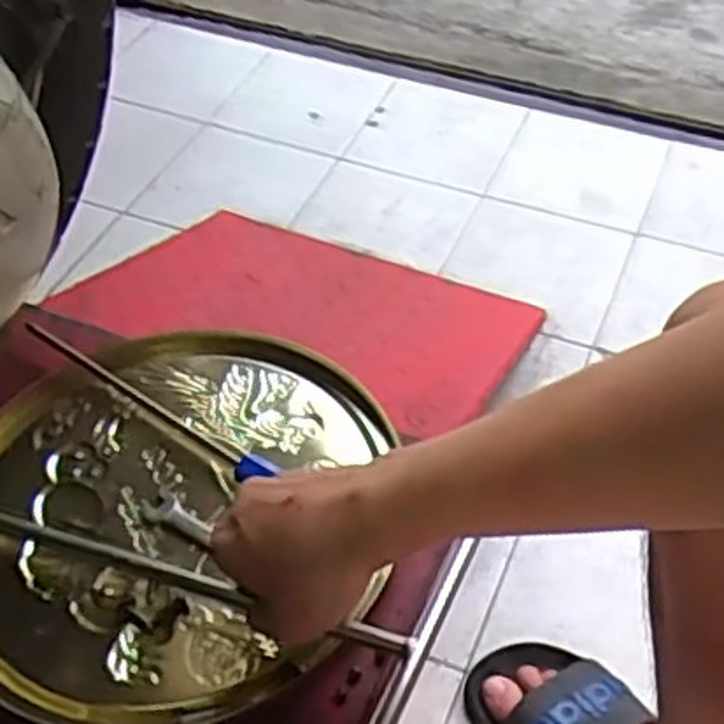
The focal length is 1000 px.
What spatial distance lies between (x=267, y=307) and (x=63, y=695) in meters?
0.575

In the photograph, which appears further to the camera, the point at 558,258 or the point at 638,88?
the point at 638,88

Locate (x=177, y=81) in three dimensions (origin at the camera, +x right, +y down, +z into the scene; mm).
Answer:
(-257, -395, 1441)

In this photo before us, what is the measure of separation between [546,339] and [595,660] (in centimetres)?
37.8

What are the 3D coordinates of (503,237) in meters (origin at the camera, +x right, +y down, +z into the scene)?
(0.173, -0.152, 1.213)

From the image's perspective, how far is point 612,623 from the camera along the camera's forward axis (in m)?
0.846

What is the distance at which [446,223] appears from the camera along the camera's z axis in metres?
1.232

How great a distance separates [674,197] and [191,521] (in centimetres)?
88.6

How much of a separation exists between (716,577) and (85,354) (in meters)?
0.410

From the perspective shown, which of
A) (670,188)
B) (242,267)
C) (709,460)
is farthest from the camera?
(670,188)

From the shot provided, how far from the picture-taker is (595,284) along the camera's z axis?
1.151m

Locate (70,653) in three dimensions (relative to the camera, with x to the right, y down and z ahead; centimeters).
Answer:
(-15.0, 15.1, 53.5)

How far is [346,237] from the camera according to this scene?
1.234 metres

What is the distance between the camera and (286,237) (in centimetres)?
121.8

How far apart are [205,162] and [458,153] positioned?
1.086 ft

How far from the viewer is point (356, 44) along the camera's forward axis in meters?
1.620

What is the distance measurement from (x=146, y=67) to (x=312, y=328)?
644 mm

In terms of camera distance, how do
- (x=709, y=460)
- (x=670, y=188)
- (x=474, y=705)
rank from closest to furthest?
1. (x=709, y=460)
2. (x=474, y=705)
3. (x=670, y=188)

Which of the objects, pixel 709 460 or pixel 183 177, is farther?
pixel 183 177

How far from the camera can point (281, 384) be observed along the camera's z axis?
64.5cm

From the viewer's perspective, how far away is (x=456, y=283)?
1.161 metres

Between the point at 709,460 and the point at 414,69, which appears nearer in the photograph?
the point at 709,460

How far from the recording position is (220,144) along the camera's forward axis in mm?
1361
